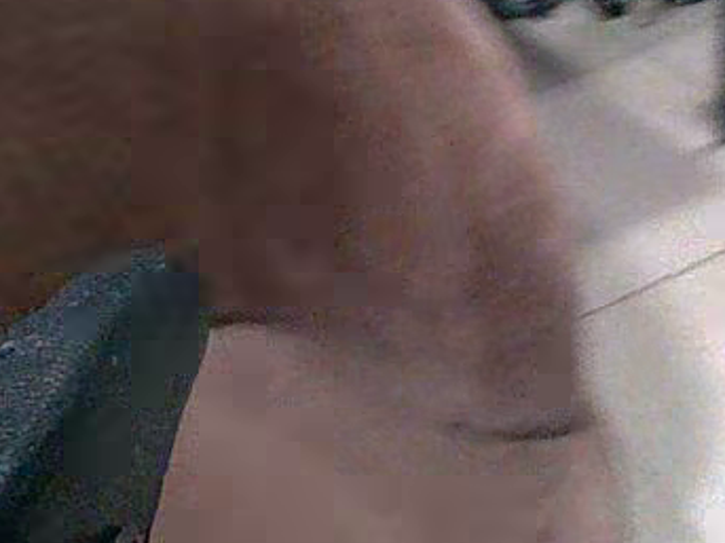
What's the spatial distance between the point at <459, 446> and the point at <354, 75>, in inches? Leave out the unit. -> 10.0
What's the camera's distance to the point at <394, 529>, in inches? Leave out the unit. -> 22.8
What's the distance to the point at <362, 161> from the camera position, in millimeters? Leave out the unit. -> 534
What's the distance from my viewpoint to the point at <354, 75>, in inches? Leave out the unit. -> 21.2
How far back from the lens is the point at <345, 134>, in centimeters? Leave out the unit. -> 54.2
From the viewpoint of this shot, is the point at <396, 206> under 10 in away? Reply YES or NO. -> NO
